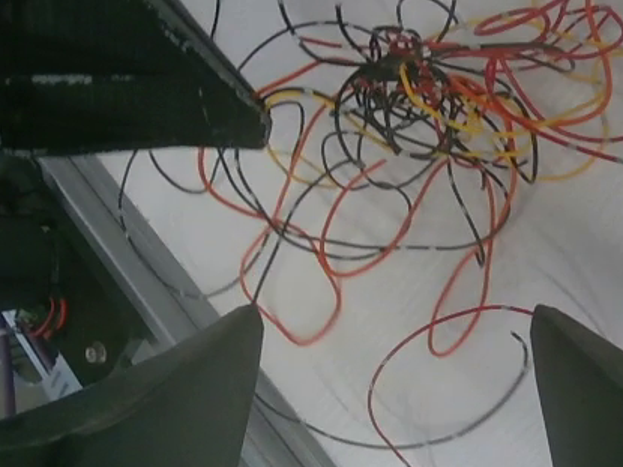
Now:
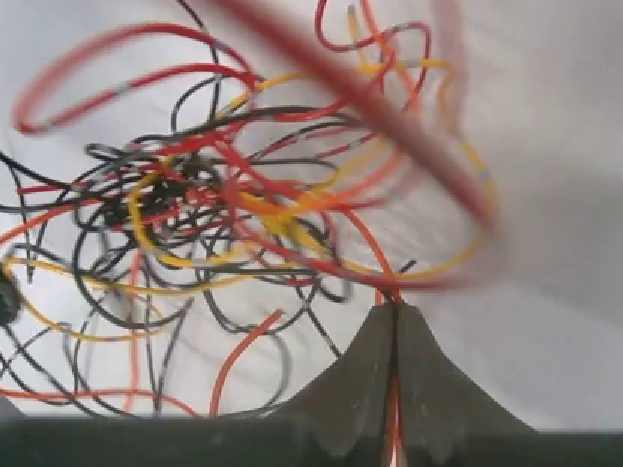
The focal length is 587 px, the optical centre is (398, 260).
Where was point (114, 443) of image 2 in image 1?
on the gripper
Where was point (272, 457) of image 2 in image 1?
on the gripper
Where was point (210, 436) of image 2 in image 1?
on the gripper
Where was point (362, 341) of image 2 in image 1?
on the gripper
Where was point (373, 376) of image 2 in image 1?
on the gripper
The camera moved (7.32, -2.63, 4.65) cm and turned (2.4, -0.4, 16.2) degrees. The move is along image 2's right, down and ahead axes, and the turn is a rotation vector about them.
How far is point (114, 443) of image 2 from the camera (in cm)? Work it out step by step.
Match in image 1: it moves with the camera, so can't triangulate
Estimated depth ≈ 3.3 cm
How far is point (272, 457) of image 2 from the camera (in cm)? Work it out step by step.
Match in image 1: it moves with the camera, so can't triangulate
Estimated depth ≈ 3.3 cm
